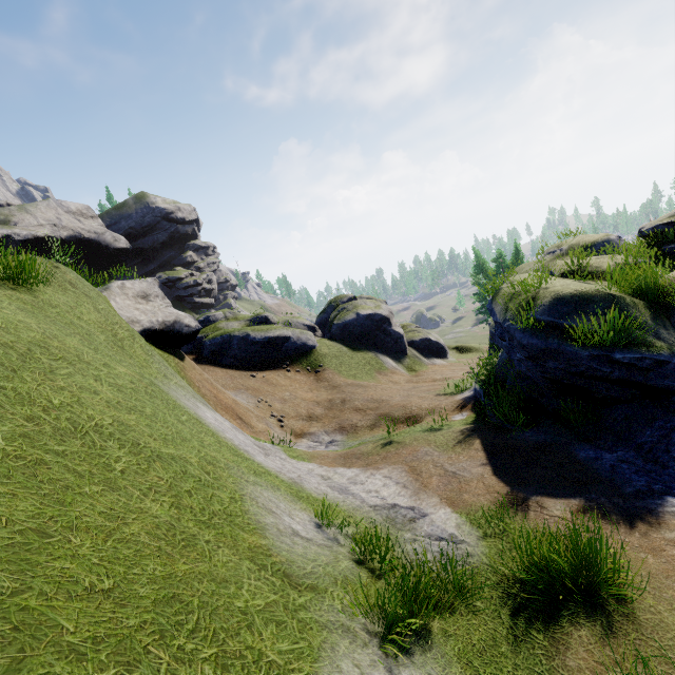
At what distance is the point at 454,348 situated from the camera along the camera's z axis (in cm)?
3303

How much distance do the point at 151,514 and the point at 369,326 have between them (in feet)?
70.6

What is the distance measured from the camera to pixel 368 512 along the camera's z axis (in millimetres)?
6758

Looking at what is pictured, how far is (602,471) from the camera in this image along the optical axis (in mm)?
6035

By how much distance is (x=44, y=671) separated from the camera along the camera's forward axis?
1.85 m

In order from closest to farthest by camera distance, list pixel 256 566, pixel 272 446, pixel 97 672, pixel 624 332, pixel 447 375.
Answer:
pixel 97 672, pixel 256 566, pixel 624 332, pixel 272 446, pixel 447 375

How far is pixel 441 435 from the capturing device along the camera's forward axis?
9281 millimetres

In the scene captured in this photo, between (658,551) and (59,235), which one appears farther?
(59,235)

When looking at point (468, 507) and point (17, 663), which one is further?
point (468, 507)

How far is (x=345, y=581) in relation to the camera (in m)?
4.50

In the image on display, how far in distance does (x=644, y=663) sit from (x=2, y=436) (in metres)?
6.04

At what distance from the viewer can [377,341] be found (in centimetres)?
2473

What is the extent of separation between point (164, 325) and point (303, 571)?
29.1ft

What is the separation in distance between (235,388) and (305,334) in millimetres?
6203

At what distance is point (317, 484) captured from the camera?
7.81m

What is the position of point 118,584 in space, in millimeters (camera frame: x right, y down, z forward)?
(-1620, 1831, 2498)

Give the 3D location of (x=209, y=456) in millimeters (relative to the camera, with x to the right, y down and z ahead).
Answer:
(-2010, 1861, 5293)

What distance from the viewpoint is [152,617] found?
243cm

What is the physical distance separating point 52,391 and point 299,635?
3.83 meters

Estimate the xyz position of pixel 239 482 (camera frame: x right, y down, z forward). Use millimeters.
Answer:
(-1511, 2246, 5227)

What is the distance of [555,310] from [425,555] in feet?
19.3

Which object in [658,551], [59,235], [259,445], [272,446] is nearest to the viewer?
[658,551]

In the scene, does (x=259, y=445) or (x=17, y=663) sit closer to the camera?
(x=17, y=663)
